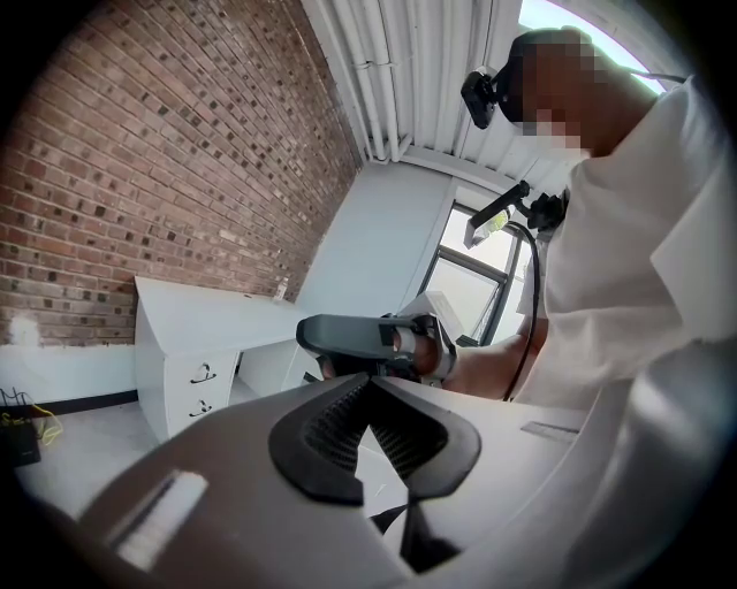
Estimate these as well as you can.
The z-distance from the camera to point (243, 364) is 125.9 cm.
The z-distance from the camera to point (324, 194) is 156.9 cm.
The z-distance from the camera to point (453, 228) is 195.7 cm.
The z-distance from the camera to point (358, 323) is 15.3 cm.
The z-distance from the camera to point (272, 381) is 118.2 cm.
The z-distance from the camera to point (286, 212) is 125.5 cm.
